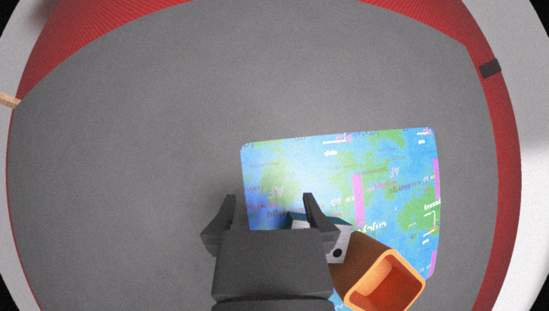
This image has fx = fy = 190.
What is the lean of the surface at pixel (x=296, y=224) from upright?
90 degrees
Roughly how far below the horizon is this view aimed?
83 degrees
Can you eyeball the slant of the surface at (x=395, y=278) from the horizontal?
90 degrees
